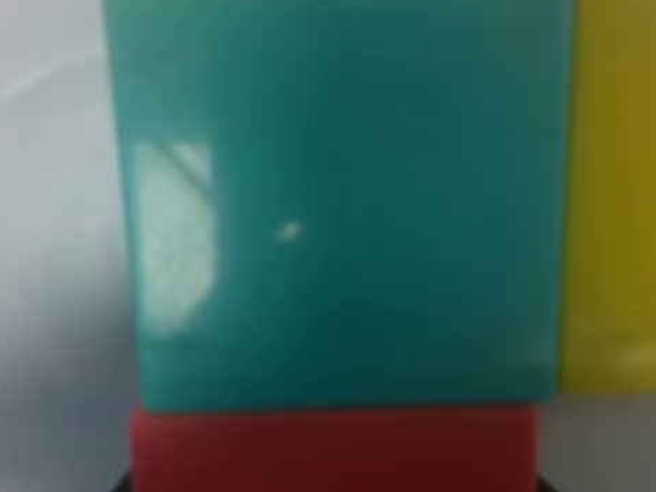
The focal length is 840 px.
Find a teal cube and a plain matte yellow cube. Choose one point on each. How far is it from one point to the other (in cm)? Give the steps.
Teal cube: pixel (341, 143), depth ≈ 9.0 cm
Plain matte yellow cube: pixel (646, 255), depth ≈ 9.8 cm
Gap across the image ≈ 3.7 cm
Depth gap = 9.8 - 9.0 = 0.8 cm
Straight-line distance = sqrt(gap across the image^2 + depth gap^2) = sqrt(3.7^2 + 0.8^2) = 3.8 cm
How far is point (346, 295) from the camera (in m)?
0.094
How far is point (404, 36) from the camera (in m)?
0.087
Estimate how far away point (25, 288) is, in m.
0.115
